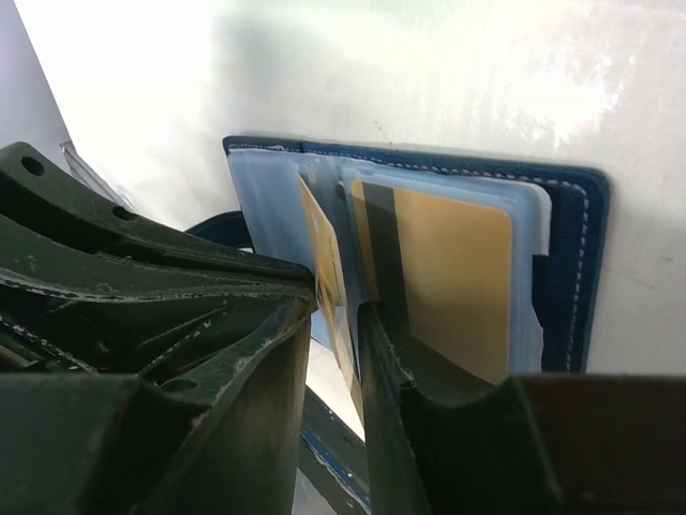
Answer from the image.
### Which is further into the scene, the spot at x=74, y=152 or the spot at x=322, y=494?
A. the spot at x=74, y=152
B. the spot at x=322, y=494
A.

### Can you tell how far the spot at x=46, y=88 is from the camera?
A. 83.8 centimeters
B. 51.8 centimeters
B.

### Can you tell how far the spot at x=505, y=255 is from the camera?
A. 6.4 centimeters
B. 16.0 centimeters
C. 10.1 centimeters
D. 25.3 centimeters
C.

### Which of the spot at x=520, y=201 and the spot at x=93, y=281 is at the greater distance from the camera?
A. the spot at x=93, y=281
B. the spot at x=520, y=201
A.

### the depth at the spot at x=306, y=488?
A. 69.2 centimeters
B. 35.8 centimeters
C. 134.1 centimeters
B.

